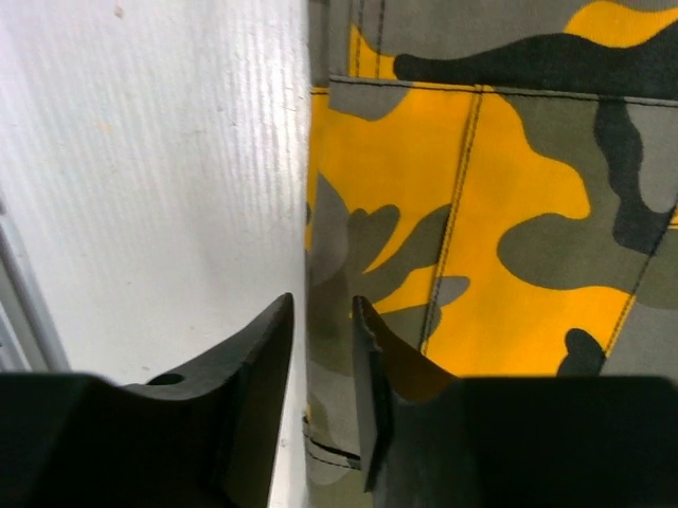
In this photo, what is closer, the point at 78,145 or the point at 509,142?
the point at 509,142

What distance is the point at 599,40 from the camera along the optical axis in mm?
118

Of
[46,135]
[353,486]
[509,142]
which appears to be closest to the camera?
[509,142]

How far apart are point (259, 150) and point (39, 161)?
9.1 cm

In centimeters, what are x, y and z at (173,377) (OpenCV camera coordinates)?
(-3.1, 2.2, 7.7)

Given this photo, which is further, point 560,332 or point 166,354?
point 166,354

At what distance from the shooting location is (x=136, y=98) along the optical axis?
0.15 m

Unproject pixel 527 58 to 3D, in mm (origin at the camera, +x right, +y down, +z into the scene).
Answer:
(56, -60, 123)

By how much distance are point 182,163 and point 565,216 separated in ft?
0.46

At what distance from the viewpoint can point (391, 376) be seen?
0.08m

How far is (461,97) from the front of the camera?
13.0 centimetres

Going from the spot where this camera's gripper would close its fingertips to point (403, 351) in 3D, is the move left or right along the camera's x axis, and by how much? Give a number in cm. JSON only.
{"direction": "right", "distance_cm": 2.1}

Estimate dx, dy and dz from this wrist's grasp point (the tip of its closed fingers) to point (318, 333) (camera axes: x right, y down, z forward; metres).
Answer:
(-0.002, 0.013, 0.019)

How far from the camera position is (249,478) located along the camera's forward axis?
3.13 inches

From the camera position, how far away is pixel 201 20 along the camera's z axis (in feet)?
0.45

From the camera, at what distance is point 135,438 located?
0.04 m

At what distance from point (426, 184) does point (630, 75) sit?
66mm

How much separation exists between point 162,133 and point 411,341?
0.13m

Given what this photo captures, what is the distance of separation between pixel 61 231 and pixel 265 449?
0.14 m

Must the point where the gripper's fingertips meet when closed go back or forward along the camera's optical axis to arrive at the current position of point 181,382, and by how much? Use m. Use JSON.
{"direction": "back", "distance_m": 0.076}

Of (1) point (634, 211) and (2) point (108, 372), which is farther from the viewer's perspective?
(2) point (108, 372)

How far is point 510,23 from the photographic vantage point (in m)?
0.12

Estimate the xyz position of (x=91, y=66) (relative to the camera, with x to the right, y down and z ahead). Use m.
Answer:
(-0.089, -0.069, 0.146)

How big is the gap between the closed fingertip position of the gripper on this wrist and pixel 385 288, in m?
0.03

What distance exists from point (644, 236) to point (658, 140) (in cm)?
3.3

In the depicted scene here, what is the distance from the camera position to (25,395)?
0.03 meters

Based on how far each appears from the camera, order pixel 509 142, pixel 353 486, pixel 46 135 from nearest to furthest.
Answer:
pixel 509 142 < pixel 46 135 < pixel 353 486
